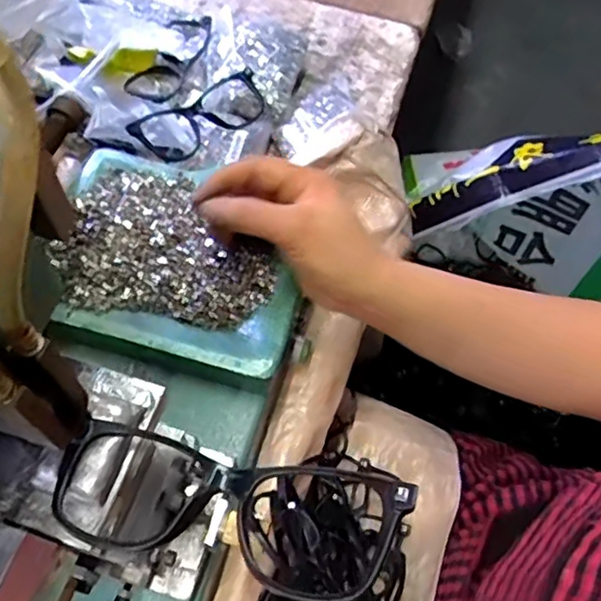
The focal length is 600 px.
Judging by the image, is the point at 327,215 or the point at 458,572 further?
the point at 458,572

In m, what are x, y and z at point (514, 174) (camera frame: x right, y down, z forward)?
(0.203, -0.119, 0.571)

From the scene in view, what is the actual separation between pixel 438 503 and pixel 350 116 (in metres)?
0.353

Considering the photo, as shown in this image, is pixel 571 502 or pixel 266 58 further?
pixel 266 58

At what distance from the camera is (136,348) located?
0.404 m

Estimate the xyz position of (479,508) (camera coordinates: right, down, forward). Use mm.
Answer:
(151, 175, 508)

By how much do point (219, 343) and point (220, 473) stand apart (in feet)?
0.566

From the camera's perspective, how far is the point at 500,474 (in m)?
0.537

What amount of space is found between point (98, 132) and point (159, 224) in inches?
4.60

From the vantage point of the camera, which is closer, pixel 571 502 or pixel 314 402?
pixel 571 502

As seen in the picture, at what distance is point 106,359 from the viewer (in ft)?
1.377

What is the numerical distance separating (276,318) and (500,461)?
0.910 feet

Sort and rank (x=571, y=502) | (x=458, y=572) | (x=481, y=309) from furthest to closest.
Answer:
(x=458, y=572)
(x=481, y=309)
(x=571, y=502)

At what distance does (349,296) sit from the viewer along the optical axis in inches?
14.94

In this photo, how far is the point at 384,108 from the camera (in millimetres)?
649

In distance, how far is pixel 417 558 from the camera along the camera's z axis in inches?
19.48

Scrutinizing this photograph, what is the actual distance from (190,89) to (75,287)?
0.274m

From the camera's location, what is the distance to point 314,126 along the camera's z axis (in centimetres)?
57.8

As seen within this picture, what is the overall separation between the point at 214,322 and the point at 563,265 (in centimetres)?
63.9

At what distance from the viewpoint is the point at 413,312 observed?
0.384 meters

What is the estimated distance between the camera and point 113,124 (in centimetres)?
52.4

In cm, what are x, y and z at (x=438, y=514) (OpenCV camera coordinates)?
(11.6, 18.1, 50.9)

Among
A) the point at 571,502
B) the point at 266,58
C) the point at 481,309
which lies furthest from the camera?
the point at 266,58
